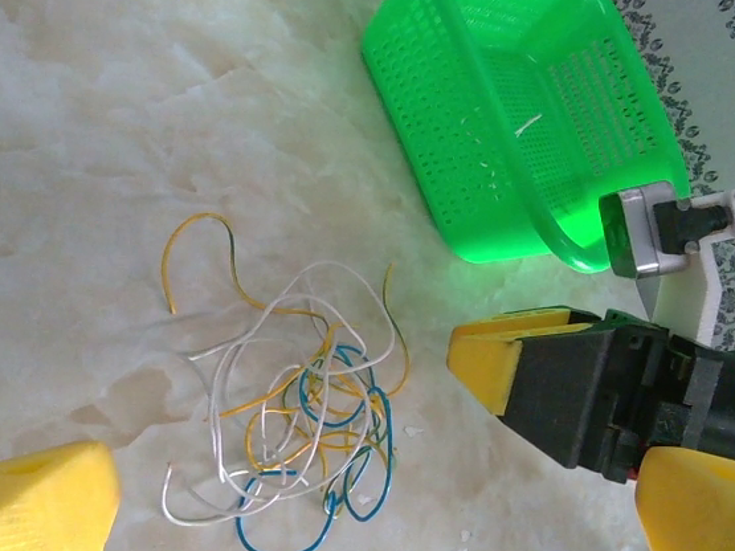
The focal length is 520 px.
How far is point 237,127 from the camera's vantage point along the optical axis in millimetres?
290

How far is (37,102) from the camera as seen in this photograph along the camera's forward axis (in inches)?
8.74

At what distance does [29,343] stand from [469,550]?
0.259 meters

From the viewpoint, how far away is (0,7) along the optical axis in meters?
0.224

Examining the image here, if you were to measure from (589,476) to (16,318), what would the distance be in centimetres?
41.5

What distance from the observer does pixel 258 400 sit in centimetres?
24.8

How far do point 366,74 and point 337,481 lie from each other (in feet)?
0.918

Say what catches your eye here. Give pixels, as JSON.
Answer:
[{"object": "cables", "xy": [305, 409]}]

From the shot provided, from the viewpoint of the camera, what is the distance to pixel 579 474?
1.347 ft

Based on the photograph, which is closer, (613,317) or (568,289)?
(613,317)

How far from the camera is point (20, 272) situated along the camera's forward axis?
0.199 m

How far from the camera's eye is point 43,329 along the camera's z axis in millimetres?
198

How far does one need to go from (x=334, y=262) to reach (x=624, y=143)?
1.383ft

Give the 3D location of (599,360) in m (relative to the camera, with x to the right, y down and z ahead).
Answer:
(0.091, 0.034, 0.203)

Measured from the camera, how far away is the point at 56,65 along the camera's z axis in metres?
0.232

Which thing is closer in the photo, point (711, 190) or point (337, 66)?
point (337, 66)

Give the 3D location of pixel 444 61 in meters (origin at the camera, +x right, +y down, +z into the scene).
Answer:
(0.047, -0.130, 0.317)

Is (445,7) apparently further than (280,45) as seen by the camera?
No
